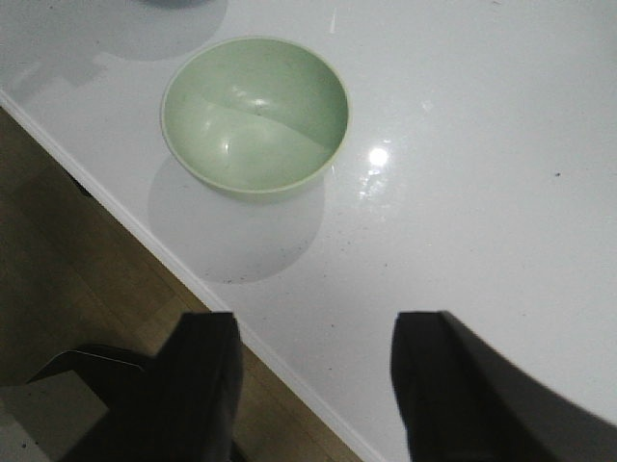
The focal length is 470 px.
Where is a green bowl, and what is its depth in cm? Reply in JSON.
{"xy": [255, 113], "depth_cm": 40.4}
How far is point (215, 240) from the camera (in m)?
0.36
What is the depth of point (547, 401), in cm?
7.5
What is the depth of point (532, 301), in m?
0.35
